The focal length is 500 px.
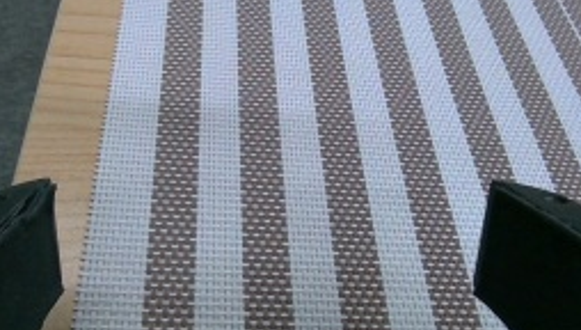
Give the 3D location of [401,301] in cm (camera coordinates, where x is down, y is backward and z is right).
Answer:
(3.2, -12.0, 2.6)

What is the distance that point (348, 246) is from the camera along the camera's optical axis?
125 millimetres

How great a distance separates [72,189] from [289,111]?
0.064m

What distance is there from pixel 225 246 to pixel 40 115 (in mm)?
61

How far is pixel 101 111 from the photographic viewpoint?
0.427ft

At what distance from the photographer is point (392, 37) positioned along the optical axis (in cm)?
17.2

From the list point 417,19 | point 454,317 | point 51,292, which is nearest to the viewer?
point 51,292

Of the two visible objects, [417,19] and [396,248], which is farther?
[417,19]

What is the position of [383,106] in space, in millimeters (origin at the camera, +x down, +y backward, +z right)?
(-17, -154, 27)

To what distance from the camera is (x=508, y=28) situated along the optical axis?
18.8 cm

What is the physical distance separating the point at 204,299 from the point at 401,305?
4.6 cm

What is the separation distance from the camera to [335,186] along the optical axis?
13.4cm

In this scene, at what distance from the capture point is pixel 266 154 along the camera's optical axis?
0.134 m

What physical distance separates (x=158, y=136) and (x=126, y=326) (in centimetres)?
5.1

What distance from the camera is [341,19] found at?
172 millimetres

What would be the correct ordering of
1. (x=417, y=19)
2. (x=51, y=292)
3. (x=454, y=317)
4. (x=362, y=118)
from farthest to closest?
(x=417, y=19), (x=362, y=118), (x=454, y=317), (x=51, y=292)

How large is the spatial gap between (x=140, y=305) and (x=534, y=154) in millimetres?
120

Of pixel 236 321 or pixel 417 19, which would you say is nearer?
pixel 236 321

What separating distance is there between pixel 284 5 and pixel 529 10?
9.4cm

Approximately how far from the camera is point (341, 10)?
6.86 inches

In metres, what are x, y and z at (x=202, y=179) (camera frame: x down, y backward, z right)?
(0.004, -0.126, -0.023)

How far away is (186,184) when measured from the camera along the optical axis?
124 mm

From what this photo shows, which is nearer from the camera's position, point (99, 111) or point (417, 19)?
point (99, 111)
